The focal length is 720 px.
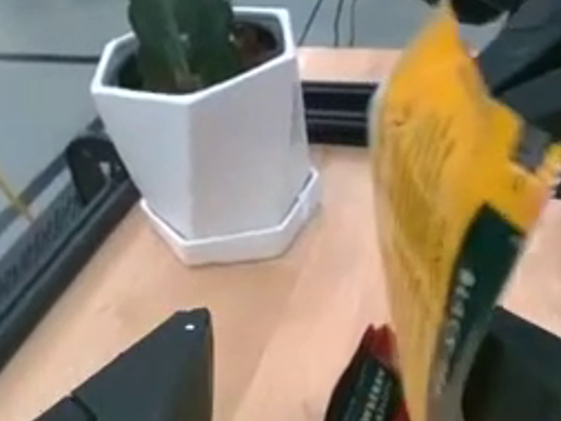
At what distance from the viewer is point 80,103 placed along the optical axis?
2621 millimetres

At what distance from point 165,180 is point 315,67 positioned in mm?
287

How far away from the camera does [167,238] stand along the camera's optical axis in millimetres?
504

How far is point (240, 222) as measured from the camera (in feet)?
1.568

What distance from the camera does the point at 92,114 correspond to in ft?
8.364

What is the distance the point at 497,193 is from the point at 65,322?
1.415 ft

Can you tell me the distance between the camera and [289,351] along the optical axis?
0.429m

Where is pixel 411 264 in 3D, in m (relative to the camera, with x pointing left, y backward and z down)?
(-0.018, -0.103, 0.008)

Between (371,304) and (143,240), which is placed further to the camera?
(143,240)

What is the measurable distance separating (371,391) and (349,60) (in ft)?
1.554

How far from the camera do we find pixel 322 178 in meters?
0.564

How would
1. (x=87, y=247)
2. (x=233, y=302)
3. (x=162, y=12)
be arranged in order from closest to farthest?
(x=162, y=12) < (x=233, y=302) < (x=87, y=247)

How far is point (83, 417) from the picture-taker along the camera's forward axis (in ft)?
0.229

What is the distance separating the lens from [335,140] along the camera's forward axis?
0.598m

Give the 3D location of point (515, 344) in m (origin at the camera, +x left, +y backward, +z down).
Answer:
(-0.028, -0.088, 0.016)

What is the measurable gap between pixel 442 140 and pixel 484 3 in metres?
0.148

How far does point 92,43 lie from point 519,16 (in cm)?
309.5

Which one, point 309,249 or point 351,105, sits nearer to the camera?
point 309,249

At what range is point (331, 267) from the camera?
18.99 inches

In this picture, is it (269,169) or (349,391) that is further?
(269,169)

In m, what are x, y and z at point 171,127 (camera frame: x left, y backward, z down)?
(0.064, -0.421, -0.049)

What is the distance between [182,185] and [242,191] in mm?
38

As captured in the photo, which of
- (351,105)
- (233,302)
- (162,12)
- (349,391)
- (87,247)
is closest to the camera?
(349,391)
